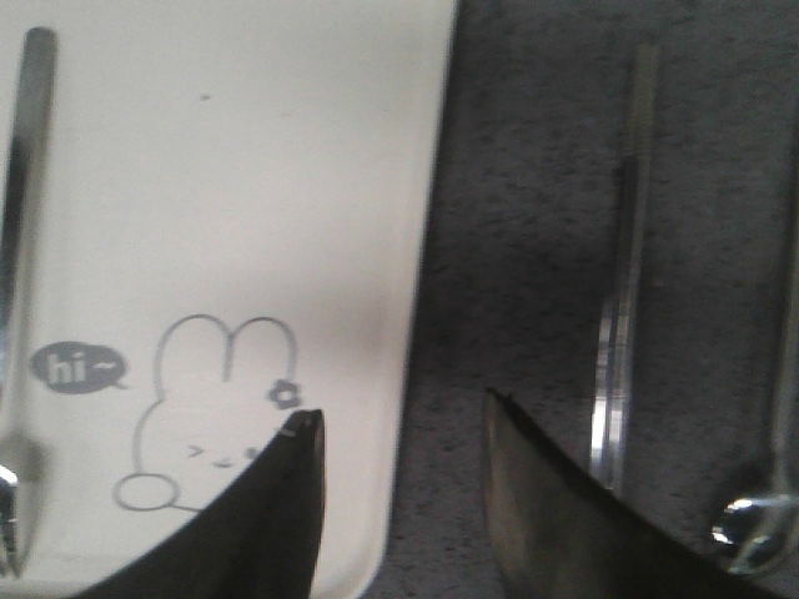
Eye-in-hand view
Question: gripper cam: up or down to line up with the spoon at (755, 527)?
A) up
B) down
Answer: B

Question: What about the thin shiny utensil at (34, 92), within 90 mm of the jaw tips?
A) No
B) Yes
Answer: A

Question: What's the horizontal offset of the spoon at (755, 527) from the tool tip in this view?
A) 135 mm left
B) 135 mm right
Answer: B

Question: How much farther forward along the tool axis is the spoon at (755, 527) than the fingertips?
A) 57 mm
B) 94 mm
Answer: B

